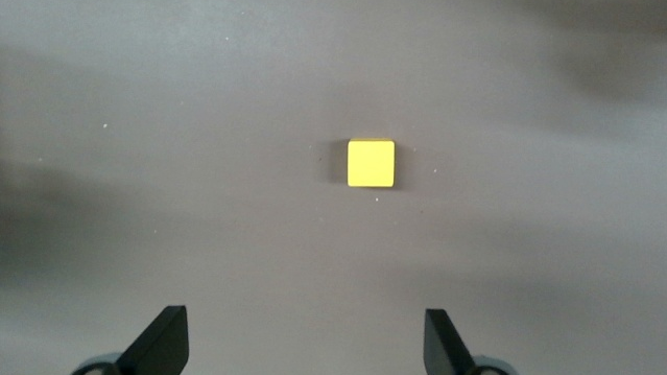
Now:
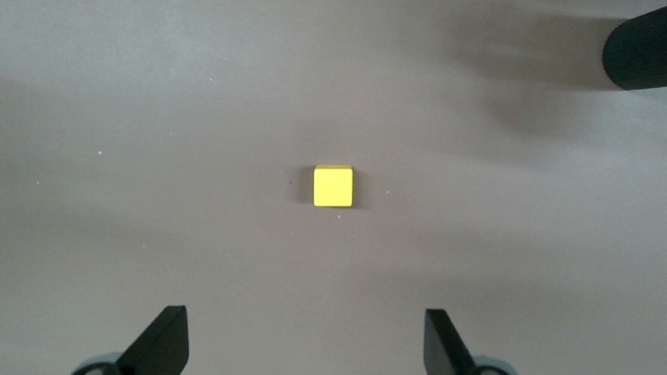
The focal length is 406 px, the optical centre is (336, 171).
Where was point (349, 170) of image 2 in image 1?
[390, 144]
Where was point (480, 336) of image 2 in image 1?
[545, 343]
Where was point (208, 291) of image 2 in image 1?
[227, 284]
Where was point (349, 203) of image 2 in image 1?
[389, 183]
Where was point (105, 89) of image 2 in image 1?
[109, 52]
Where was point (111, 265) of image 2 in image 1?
[120, 253]
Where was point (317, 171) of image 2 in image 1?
[352, 146]
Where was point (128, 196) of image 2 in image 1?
[137, 175]
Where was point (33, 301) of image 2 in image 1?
[40, 290]
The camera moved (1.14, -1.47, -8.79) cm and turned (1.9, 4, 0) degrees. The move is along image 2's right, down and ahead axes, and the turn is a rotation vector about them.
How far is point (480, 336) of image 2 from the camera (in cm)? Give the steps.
In image 1: (545, 343)
Lens distortion: small
Corrected for the turn = (545, 343) rotated by (-1.9, -4, 0) degrees = (513, 353)
Parallax in x = 513 - 480 = 33 px
Pixels from centre = 513 - 336 = 177 px
Depth = (focal length × move right - pixels from centre × move ahead) / parallax = (406 × 1.14 - 177 × (-8.79)) / 33 = (462.84 - (-1555.83)) / 33 = 2018.67 / 33 = 61.2 cm
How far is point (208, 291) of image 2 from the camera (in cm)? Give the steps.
In image 1: (227, 284)
Lens distortion: small
Corrected for the turn = (227, 284) rotated by (-1.9, -4, 0) degrees = (195, 301)
Parallax in x = 195 - 208 = -13 px
Pixels from centre = 195 - 336 = -141 px
Depth = (focal length × move right - pixels from centre × move ahead) / parallax = (406 × 1.14 - (-141) × (-8.79)) / (-13) = (462.84 - 1239.39) / (-13) = -776.55 / (-13) = 59.7 cm
